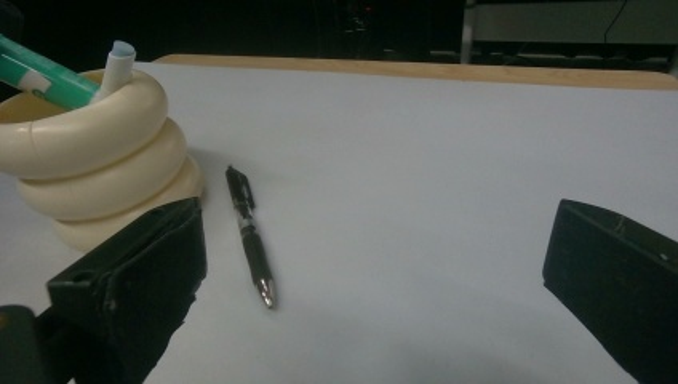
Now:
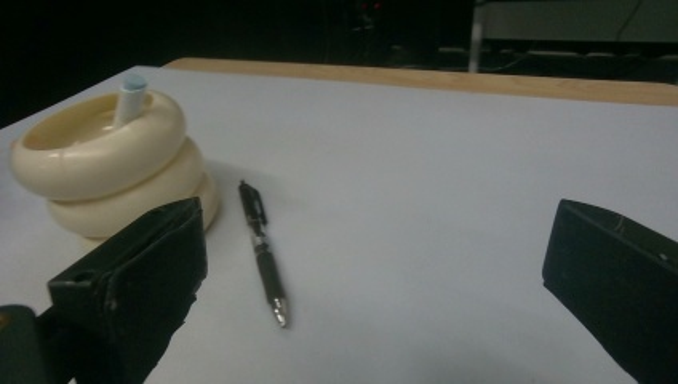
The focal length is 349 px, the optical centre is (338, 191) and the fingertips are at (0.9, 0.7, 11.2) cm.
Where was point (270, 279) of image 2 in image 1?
[257, 261]
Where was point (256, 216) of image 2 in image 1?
[243, 200]
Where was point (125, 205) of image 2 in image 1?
[102, 185]
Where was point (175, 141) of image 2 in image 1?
[155, 120]
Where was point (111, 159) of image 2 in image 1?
[85, 135]
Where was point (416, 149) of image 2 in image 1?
[408, 135]
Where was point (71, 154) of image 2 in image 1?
[40, 128]
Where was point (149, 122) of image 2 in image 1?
[129, 98]
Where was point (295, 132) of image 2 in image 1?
[283, 119]
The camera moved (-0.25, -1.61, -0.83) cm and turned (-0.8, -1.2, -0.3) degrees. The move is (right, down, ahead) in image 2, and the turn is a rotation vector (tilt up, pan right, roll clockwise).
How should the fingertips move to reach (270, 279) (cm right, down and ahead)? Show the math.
In image 1: (257, 261)
Lens distortion: small
Corrected for the turn = (257, 261) rotated by (0.8, 1.2, 0.3) degrees = (265, 255)
Shift in y = 255 − 279 = -24 px
Pixels from centre = 255 − 191 = 64 px
Depth = (focal length × move down − pixels from centre × move ahead) ÷ shift = (349 × (-1.61) − 64 × (-0.83)) ÷ (-24) = (-561.89 − (-53.12)) ÷ (-24) = -508.77 ÷ (-24) = 21.2 cm
Right of the camera = (x − centre x) × depth ÷ focal length = (270 − 338) × 21.2 ÷ 349 = -4.1 cm
Down from the camera = (y − centre y) × depth ÷ focal length = (279 − 191) × 21.2 ÷ 349 = 5.3 cm
From the fingertips = (right, down, depth) − fingertips = (-4.1, 5.3, 21.2) − (0.9, 0.7, 11.2) = (-5.0, 4.6, 10.0) cm
If I closed now, would that point be between the fingertips? no
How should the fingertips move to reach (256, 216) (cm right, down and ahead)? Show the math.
In image 1: (243, 200)
Lens distortion: small
Corrected for the turn = (243, 200) rotated by (0.8, 1.2, 0.3) degrees = (251, 195)
Shift in y = 195 − 216 = -21 px
Pixels from centre = 195 − 191 = 4 px
Depth = (focal length × move down − pixels from centre × move ahead) ÷ shift = (349 × (-1.61) − 4 × (-0.83)) ÷ (-21) = (-561.89 − (-3.32)) ÷ (-21) = -558.57 ÷ (-21) = 26.6 cm
Right of the camera = (x − centre x) × depth ÷ focal length = (256 − 338) × 26.6 ÷ 349 = -6.2 cm
Down from the camera = (y − centre y) × depth ÷ focal length = (216 − 191) × 26.6 ÷ 349 = 1.9 cm
From the fingertips = (right, down, depth) − fingertips = (-6.2, 1.9, 26.6) − (0.9, 0.7, 11.2) = (-7.1, 1.2, 15.4) cm
If I closed now, would that point be between the fingertips? no
